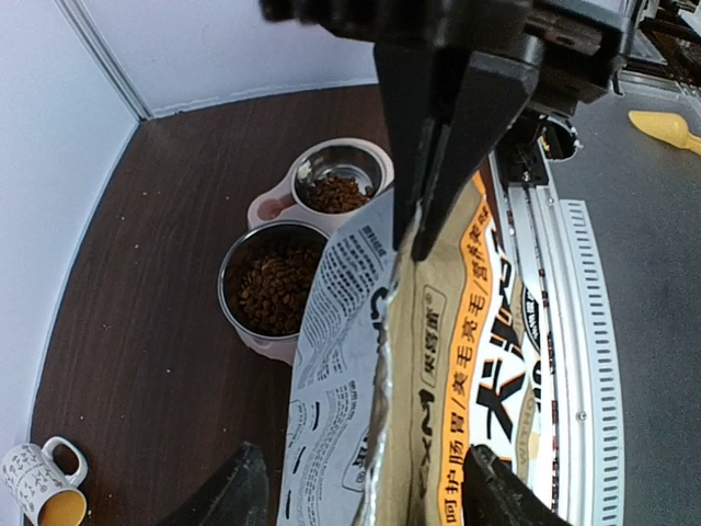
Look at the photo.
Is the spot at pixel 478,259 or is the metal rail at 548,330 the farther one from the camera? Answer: metal rail at 548,330
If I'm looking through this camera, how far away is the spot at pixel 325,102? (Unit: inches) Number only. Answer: 23.4
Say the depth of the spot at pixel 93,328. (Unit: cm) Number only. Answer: 46.4
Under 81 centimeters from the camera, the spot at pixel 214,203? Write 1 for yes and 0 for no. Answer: 1
